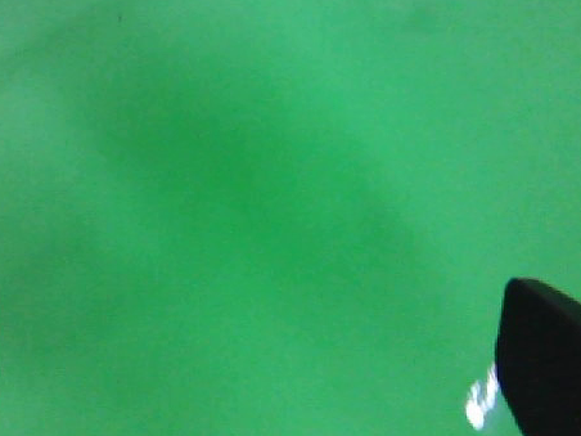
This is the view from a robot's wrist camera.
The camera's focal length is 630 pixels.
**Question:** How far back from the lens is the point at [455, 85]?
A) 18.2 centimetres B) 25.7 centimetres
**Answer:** B

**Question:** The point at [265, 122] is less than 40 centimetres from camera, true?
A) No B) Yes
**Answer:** B

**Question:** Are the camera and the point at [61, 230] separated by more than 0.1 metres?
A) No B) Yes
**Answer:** B

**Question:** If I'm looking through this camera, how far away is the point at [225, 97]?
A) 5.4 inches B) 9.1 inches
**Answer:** B

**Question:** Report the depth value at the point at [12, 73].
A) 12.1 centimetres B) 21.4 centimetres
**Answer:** B

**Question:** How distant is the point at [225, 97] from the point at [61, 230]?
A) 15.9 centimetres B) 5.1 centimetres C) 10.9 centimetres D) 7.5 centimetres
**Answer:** D

